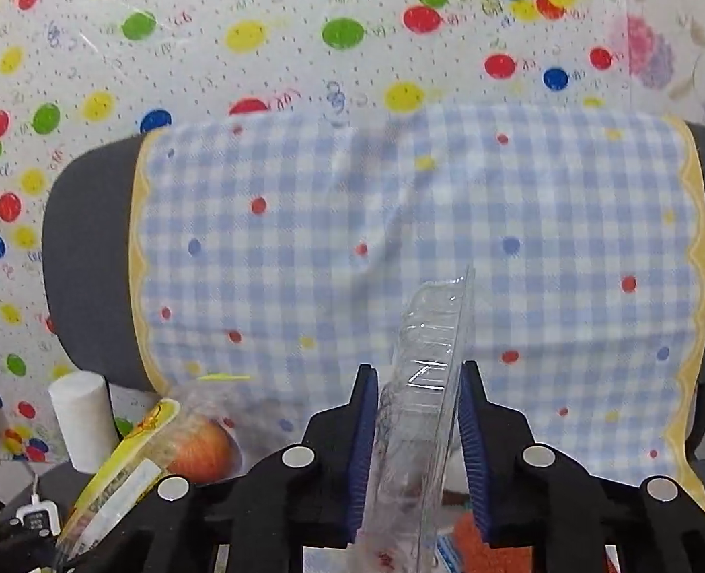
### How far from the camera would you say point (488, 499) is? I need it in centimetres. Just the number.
7

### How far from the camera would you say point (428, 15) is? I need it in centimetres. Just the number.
45

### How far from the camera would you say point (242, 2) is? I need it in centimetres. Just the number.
42

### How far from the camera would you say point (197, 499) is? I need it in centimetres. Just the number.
7

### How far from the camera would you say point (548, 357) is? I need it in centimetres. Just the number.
33

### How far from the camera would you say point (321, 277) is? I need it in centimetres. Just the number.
33

